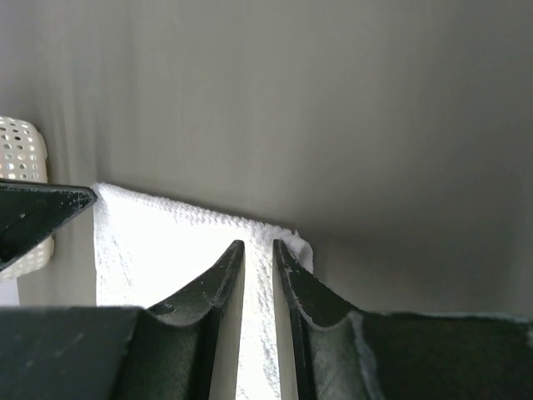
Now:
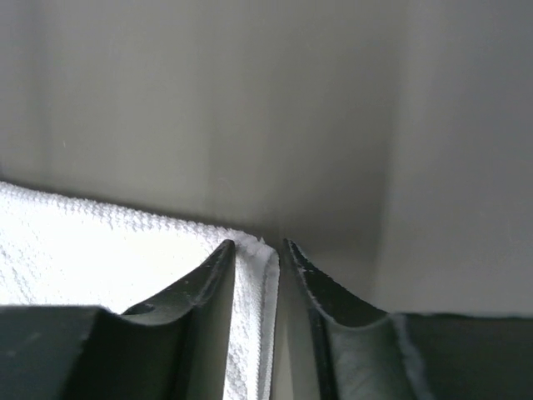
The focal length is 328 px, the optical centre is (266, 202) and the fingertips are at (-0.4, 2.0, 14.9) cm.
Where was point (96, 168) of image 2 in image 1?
[170, 170]
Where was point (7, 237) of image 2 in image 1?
[116, 229]
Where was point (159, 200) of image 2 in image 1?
[215, 198]
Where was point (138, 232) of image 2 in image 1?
[194, 225]
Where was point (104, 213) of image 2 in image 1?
[172, 209]
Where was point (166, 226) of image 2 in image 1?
[214, 220]
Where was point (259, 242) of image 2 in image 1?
[293, 235]
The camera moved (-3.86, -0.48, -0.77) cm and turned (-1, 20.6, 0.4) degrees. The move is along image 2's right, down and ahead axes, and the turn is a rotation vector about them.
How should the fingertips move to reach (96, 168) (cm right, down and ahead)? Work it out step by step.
Match in image 1: (170, 170)
Lens distortion: small
With the camera's turn undone = (170, 170) rotated by (1, -20.6, -0.4) degrees = (19, 158)
Disparity in x = 19 - 96 = -77 px
Pixels from centre = 19 - 266 = -247 px
Depth = (focal length × move right - pixels from centre × move ahead) / disparity = (328 × (-3.86) - (-247) × (-0.77)) / (-77) = (-1266.08 - 190.19) / (-77) = -1456.27 / (-77) = 18.9 cm
Right of the camera ≈ -9.9 cm
Down from the camera ≈ -2.0 cm
From the fingertips = (right, down, depth) - fingertips = (-9.9, -2.0, 18.9) - (-0.4, 2.0, 14.9) = (-9.5, -4.0, 4.0) cm
Between the fingers? no
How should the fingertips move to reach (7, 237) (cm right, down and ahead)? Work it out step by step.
Match in image 1: (116, 229)
Lens distortion: small
With the camera's turn undone = (116, 229) rotated by (1, -20.6, -0.4) degrees = (-63, 232)
Disparity in x = -63 - 7 = -70 px
Pixels from centre = -63 - 266 = -329 px
Depth = (focal length × move right - pixels from centre × move ahead) / disparity = (328 × (-3.86) - (-329) × (-0.77)) / (-70) = (-1266.08 - 253.33) / (-70) = -1519.41 / (-70) = 21.7 cm
Right of the camera ≈ -17.4 cm
Down from the camera ≈ 2.4 cm
From the fingertips = (right, down, depth) - fingertips = (-17.4, 2.4, 21.7) - (-0.4, 2.0, 14.9) = (-17.0, 0.4, 6.8) cm
Between the fingers? no
